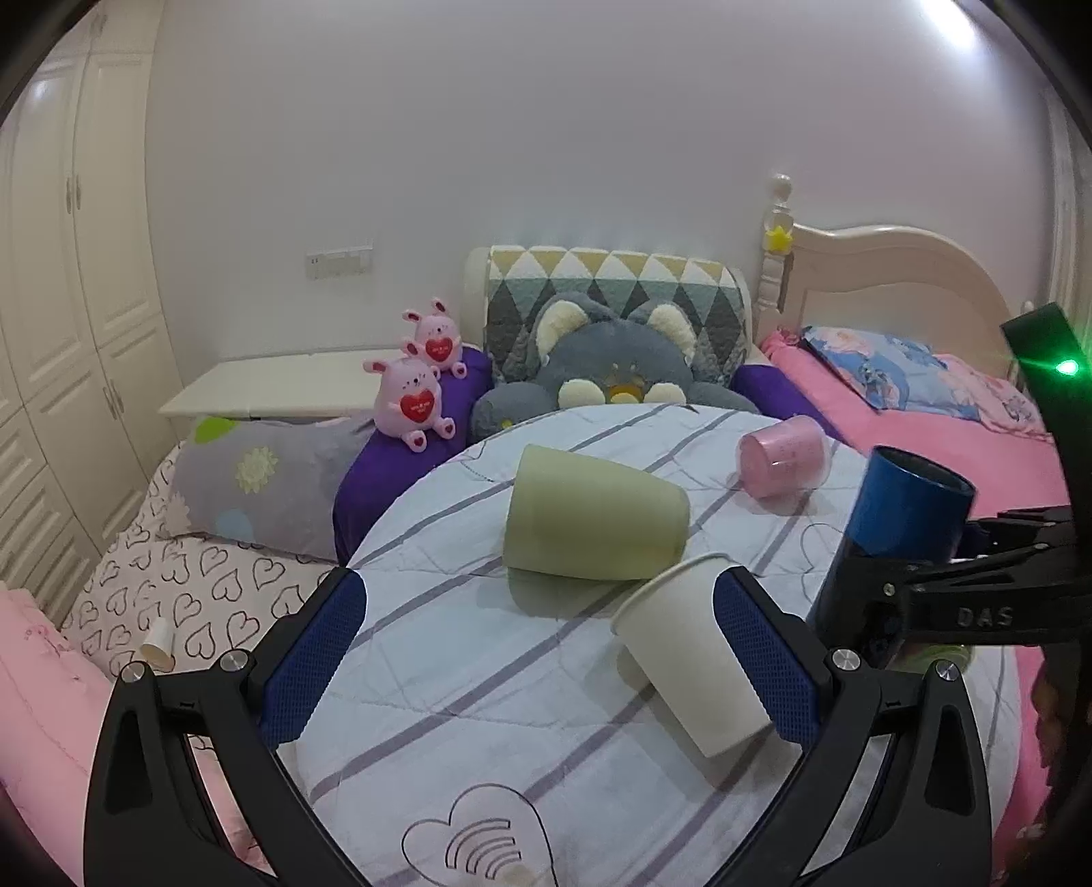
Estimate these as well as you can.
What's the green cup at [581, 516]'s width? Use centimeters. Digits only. 7.1
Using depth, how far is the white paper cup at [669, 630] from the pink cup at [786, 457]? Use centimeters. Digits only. 20.2
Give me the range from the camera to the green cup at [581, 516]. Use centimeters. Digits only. 22.4
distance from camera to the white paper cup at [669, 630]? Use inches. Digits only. 6.7
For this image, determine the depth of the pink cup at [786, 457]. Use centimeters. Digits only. 29.6
